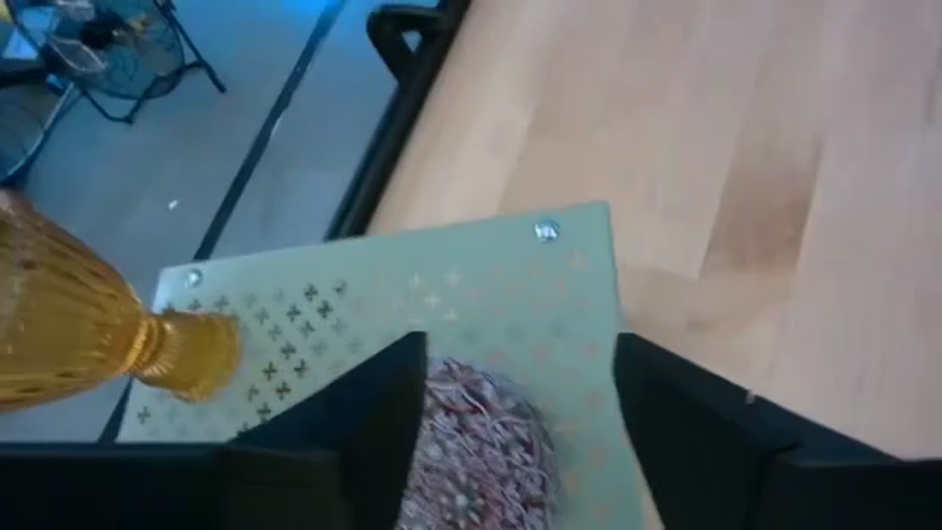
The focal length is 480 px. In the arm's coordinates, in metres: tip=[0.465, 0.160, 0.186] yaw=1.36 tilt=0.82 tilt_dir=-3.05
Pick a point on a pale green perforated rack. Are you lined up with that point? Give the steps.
Pale green perforated rack: pixel (440, 301)
Going straight down, the gripper lands at: (556, 391)
Error right in the picture: about -0.040 m
Error up in the picture: about 0.035 m
Picture right, in the arm's axes = (cos(yaw), sin(yaw)) = (cos(1.36), sin(1.36)) = (0.209, 0.978)
Picture up, in the arm's axes = (-sin(yaw), cos(yaw)) = (-0.978, 0.209)
Move = error right * picture right + error up * picture up = -0.040 * (0.209, 0.978) + 0.035 * (-0.978, 0.209) = (-0.043, -0.032) m
New position = tip + move = (0.465, 0.160) + (-0.043, -0.032) = (0.422, 0.128) m
Length of the move = sqrt((-0.043)^2 + (-0.032)^2) = 0.054 m
Lined up (within 0.02 m)? 0.054 >= 0.02, so no
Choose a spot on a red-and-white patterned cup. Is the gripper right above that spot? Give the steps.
Red-and-white patterned cup: pixel (479, 433)
Going straight down, the gripper lands at: (556, 391)
Error right in the picture: about -0.025 m
Error up in the picture: about -0.012 m
Picture right, in the arm's axes = (cos(yaw), sin(yaw)) = (cos(1.36), sin(1.36)) = (0.209, 0.978)
Picture up, in the arm's axes = (-sin(yaw), cos(yaw)) = (-0.978, 0.209)
Move = error right * picture right + error up * picture up = -0.025 * (0.209, 0.978) + (-0.012) * (-0.978, 0.209) = (0.007, -0.027) m
New position = tip + move = (0.465, 0.160) + (0.007, -0.027) = (0.472, 0.133) m
Length of the move = sqrt(0.007^2 + (-0.027)^2) = 0.028 m
Lined up (within 0.02 m)? 0.028 >= 0.02, so no
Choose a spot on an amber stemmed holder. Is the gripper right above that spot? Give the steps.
Amber stemmed holder: pixel (74, 324)
Going straight down, the gripper lands at: (556, 391)
Error right in the picture: about -0.133 m
Error up in the picture: about 0.015 m
Picture right, in the arm's axes = (cos(yaw), sin(yaw)) = (cos(1.36), sin(1.36)) = (0.209, 0.978)
Picture up, in the arm's axes = (-sin(yaw), cos(yaw)) = (-0.978, 0.209)
Move = error right * picture right + error up * picture up = -0.133 * (0.209, 0.978) + 0.015 * (-0.978, 0.209) = (-0.042, -0.127) m
New position = tip + move = (0.465, 0.160) + (-0.042, -0.127) = (0.423, 0.033) m
Length of the move = sqrt((-0.042)^2 + (-0.127)^2) = 0.134 m
Lined up (within 0.02 m)? 0.134 >= 0.02, so no
